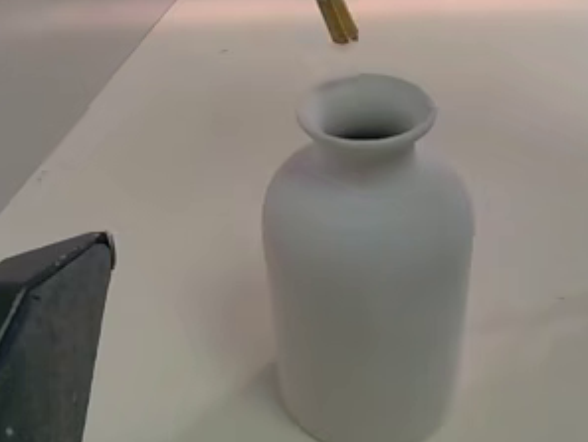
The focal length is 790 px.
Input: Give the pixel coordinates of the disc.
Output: not visible
Input: Say the depth of the point at (167, 52).
Output: ~62.6 centimetres
